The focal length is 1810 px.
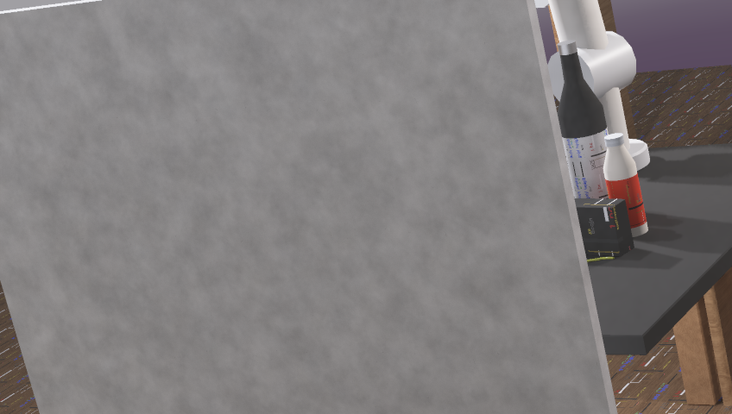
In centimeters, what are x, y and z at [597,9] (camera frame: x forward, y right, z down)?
(317.2, 40.6, -34.7)

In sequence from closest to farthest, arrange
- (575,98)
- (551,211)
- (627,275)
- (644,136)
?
(551,211)
(627,275)
(575,98)
(644,136)

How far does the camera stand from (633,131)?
21.747 ft

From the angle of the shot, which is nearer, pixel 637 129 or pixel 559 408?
pixel 559 408

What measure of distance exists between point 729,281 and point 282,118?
226.2 cm

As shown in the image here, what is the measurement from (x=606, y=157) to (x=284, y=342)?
0.621 meters

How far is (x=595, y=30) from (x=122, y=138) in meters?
0.948

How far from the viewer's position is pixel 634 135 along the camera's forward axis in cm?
663.3

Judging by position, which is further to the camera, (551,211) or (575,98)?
(575,98)

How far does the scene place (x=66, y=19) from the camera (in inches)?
102.62

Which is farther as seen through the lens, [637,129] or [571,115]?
[637,129]

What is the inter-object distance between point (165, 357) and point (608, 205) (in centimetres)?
71.7

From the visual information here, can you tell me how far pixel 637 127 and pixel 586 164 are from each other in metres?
4.086

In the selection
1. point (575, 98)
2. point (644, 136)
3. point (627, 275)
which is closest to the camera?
point (627, 275)

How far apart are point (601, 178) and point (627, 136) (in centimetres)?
29.9

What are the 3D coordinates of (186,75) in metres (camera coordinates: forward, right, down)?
(2.525, -0.250, -0.184)

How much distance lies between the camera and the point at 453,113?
7.595 ft

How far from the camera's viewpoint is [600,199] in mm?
2824

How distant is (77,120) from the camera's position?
266.4cm

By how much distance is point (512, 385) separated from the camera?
7.931ft

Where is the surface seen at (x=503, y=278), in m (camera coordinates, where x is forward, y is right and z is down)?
(2.364, 0.180, 0.093)

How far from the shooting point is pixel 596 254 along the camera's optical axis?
9.259 ft

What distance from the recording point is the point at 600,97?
125.28 inches
